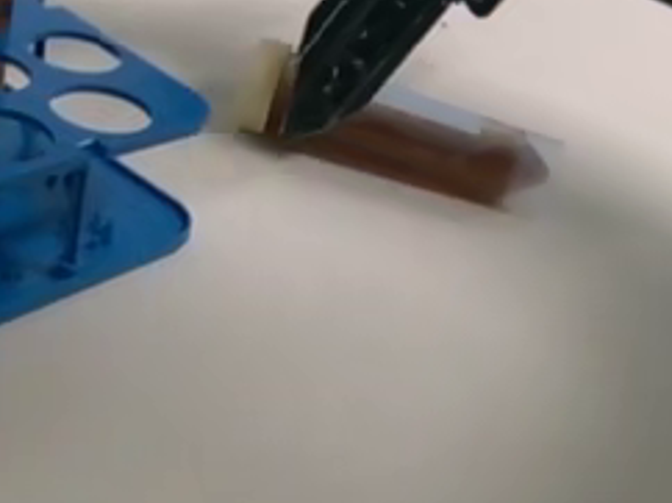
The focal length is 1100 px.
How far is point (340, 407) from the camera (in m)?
0.272
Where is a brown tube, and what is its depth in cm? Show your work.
Location: (476, 159)
Edges: (382, 177), (410, 98)
Apparent span = sqrt((410 - 382)**2 + (177 - 98)**2) = 84 px
True span ~ 2.9 cm
Depth = focal length * true span / apparent span = 1100 * 2.9 / 84 = 38.0 cm
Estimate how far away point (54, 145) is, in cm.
27.8
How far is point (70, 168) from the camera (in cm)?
27.1
